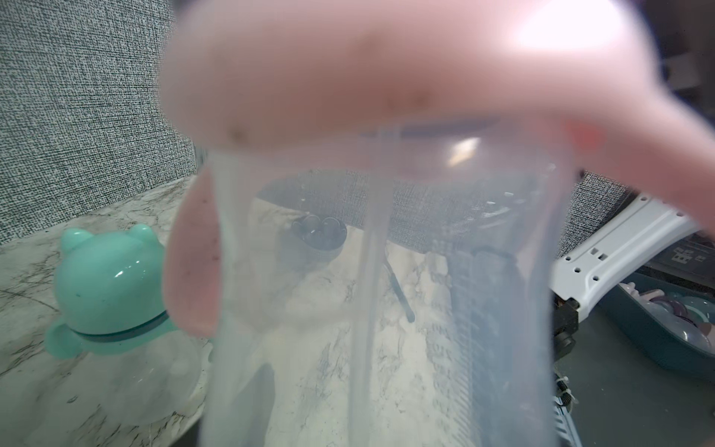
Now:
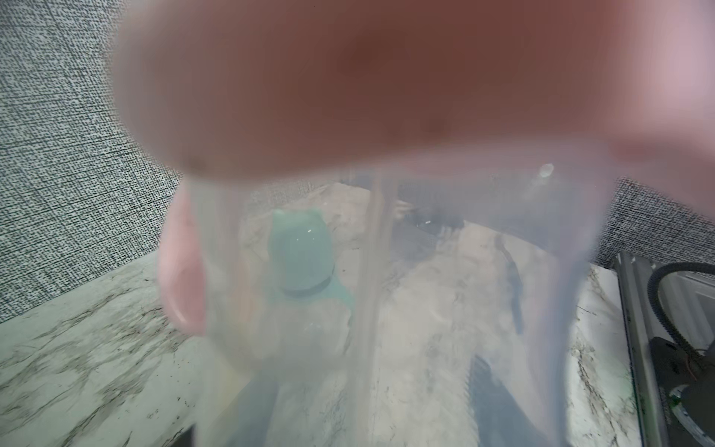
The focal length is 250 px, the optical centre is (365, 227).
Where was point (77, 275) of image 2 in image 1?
out of view
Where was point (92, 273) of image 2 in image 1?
out of view
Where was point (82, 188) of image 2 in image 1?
out of view
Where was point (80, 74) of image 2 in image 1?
out of view
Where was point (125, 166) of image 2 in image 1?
out of view
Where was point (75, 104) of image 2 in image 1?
out of view
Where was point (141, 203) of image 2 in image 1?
out of view
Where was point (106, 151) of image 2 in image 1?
out of view
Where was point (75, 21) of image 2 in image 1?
out of view
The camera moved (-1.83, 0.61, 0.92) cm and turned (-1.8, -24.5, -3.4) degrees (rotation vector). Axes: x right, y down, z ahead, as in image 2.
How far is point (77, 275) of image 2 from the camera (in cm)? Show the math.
Same point in image 1: out of view, so can't triangulate
Depth by eye ≈ 38.5 cm
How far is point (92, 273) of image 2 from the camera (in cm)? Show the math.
Same point in image 1: out of view, so can't triangulate
Depth by eye ≈ 39.1 cm
